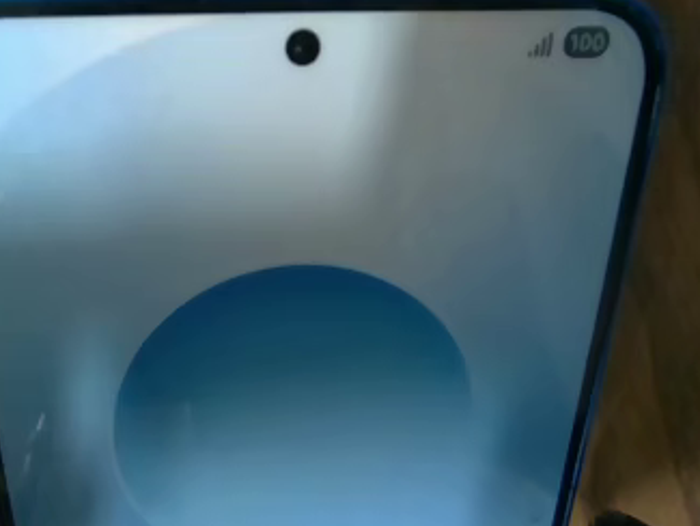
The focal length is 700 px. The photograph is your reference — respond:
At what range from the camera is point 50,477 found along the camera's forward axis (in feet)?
0.278

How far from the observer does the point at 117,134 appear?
2.85 inches

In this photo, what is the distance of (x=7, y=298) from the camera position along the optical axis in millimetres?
76

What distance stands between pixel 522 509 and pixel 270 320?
4.8 cm

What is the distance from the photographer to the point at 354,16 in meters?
0.075

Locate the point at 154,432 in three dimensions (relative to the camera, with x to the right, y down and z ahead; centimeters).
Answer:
(-2.5, 2.1, 8.5)

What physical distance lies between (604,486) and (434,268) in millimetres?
50

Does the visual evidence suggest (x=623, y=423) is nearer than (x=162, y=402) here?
No

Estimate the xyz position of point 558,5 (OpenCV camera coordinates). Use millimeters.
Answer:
(22, -27, 80)

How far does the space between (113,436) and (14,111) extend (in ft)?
0.134

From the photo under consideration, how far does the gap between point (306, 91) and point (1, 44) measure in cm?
3.2

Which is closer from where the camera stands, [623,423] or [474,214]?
[474,214]

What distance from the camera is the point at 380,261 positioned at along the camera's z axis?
86 millimetres

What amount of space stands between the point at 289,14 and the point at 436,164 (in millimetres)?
24

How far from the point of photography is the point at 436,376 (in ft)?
0.300

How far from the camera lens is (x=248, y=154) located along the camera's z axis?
0.077 meters

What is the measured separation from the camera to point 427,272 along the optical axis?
87mm

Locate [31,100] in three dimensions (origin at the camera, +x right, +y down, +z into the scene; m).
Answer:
(-0.033, -0.017, 0.069)

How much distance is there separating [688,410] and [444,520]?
0.132 ft

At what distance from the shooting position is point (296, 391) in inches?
3.44
